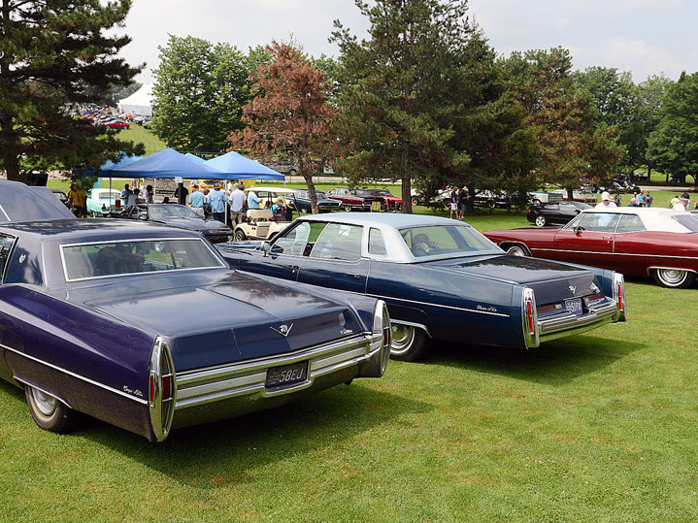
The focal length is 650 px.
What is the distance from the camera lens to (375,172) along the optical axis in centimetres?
3354

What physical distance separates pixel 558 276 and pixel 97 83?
20.1m

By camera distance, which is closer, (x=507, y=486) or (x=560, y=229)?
(x=507, y=486)

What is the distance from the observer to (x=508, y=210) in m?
42.8

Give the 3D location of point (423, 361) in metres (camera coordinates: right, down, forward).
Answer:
(0.77, 1.03, 6.76)

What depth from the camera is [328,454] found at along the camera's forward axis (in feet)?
14.3

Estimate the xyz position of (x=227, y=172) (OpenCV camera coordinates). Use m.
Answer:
(-3.94, -2.91, 21.19)

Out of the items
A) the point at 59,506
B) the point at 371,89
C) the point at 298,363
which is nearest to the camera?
the point at 59,506

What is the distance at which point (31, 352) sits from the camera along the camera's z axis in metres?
4.44

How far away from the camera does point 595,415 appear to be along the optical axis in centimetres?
518

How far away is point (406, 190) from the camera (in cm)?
3381

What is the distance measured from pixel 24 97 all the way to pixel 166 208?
6661 mm

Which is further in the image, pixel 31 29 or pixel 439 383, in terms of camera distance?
pixel 31 29

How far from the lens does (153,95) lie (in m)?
70.4

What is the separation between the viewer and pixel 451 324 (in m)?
6.31

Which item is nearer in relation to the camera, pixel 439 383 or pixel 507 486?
pixel 507 486

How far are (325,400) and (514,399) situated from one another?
5.28 ft

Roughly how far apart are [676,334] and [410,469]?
5.46 meters

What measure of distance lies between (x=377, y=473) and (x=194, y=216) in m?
15.2

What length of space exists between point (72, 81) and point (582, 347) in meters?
19.9

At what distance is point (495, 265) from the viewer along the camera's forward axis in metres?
6.83

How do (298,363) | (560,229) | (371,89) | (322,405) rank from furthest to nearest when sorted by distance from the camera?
(371,89)
(560,229)
(322,405)
(298,363)

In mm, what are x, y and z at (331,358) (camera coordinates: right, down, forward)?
(-121, 678, 4615)
